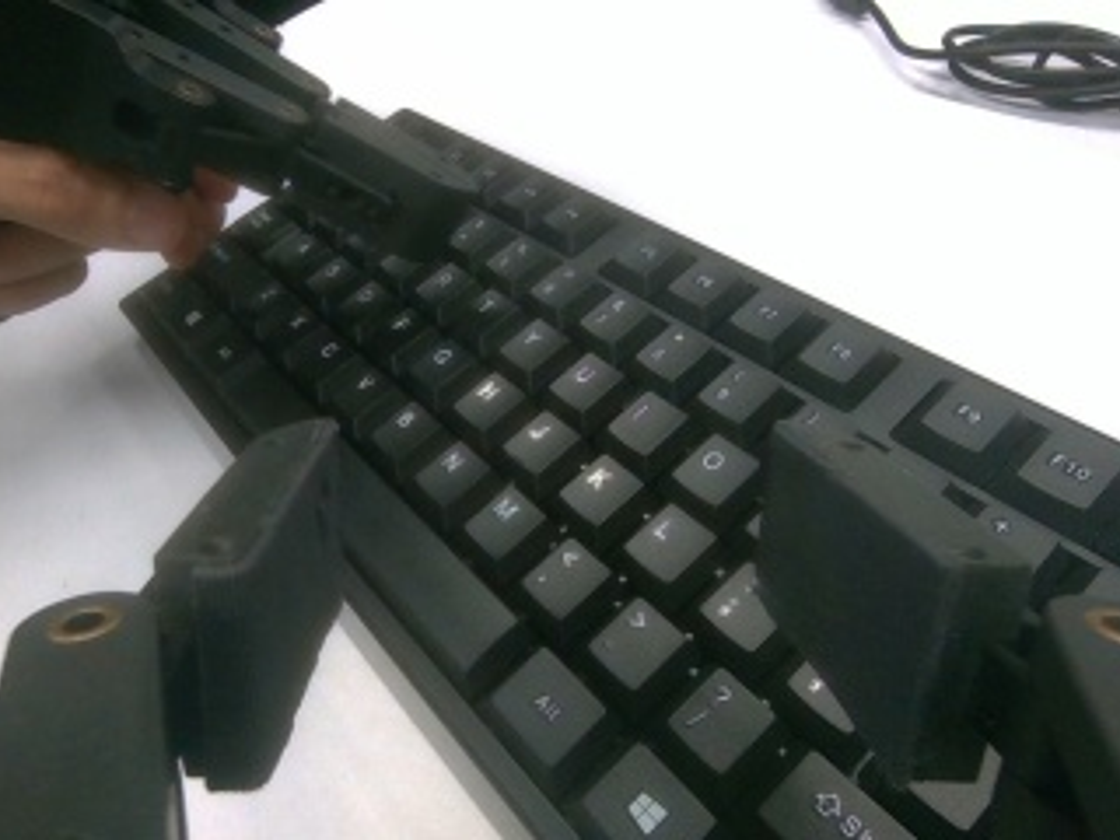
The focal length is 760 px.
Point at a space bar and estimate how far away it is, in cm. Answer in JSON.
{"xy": [449, 607], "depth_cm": 15.3}
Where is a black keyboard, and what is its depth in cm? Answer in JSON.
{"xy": [558, 376], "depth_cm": 18.7}
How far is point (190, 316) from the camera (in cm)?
23.5
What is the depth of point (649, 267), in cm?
19.6
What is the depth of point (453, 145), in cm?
25.6
